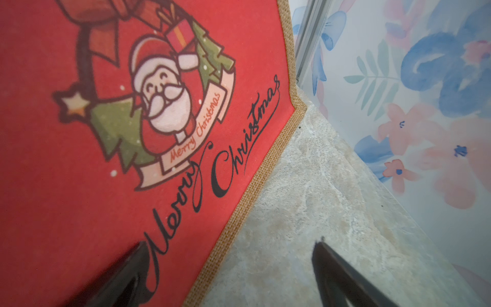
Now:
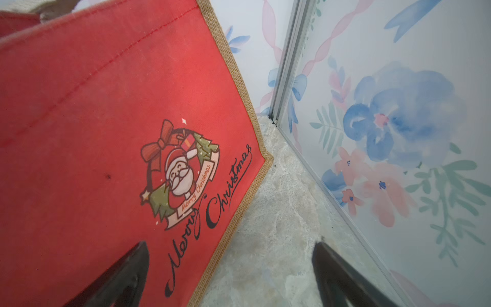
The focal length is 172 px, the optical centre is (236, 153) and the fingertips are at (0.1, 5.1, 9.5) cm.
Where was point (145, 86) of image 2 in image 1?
out of view
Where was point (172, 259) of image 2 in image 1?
[153, 241]
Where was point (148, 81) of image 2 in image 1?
out of view
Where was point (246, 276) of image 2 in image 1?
[267, 268]
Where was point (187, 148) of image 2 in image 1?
[179, 47]
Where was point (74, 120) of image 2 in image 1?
out of view
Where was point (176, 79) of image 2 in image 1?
out of view
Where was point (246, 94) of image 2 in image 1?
out of view
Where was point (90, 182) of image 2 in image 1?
out of view
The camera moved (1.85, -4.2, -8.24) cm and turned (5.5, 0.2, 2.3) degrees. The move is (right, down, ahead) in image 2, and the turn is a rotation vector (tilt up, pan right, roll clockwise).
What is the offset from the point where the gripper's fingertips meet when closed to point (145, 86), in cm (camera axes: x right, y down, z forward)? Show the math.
In image 1: out of view, so can't triangulate
Estimated depth ≈ 14.2 cm
Right of the camera ≈ -7.4 cm
Down from the camera ≈ -5.2 cm
Offset = (right, down, depth) - fingertips = (-7.4, -5.2, 14.2) - (0.1, 5.1, 9.5) = (-7.5, -10.3, 4.7) cm
If I closed now, would that point be between the fingertips? no
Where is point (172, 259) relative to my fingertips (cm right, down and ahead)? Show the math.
In image 1: (153, 241)
Lens distortion: small
Corrected for the turn = (153, 241) rotated by (-5.5, -0.2, -2.3) degrees = (152, 267)
Parallax in x = 152 - 172 = -20 px
Pixels from centre = 152 - 236 = -84 px
Depth = (focal length × move right - pixels from centre × move ahead) / parallax = (172 × 1.85 - (-84) × (-8.24)) / (-20) = (318.2 - 692.16) / (-20) = -373.96 / (-20) = 18.7 cm
Right of the camera ≈ -6.9 cm
Down from the camera ≈ 10.8 cm
Offset = (right, down, depth) - fingertips = (-6.9, 10.8, 18.7) - (0.1, 5.1, 9.5) = (-7.0, 5.7, 9.2) cm
If I closed now, would that point be between the fingertips? no
